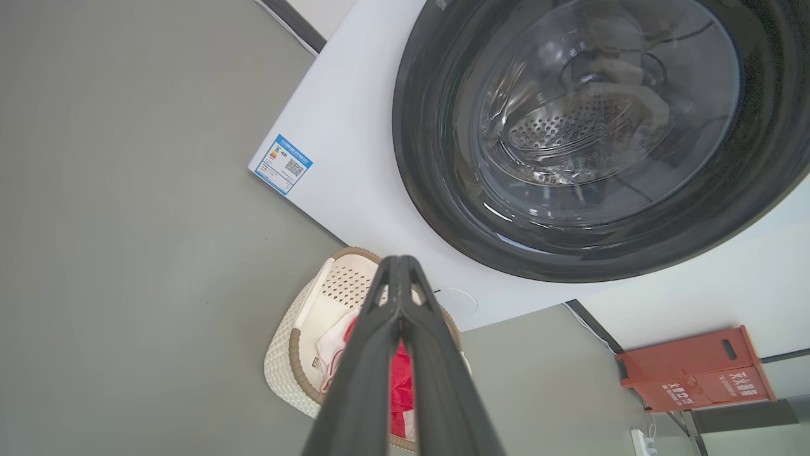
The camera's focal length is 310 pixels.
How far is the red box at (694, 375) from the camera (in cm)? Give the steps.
Actual size ≈ 28.2 cm
Edges: (686, 337), (702, 408)
Size in the image = √((702 − 686)² + (408 − 337)²) = 73 px
Depth = focal length × actual size / size in the image = 310 × 28.2 / 73 = 119.8 cm
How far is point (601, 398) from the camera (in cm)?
116.8
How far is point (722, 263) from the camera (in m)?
1.00
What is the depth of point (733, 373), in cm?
109.7
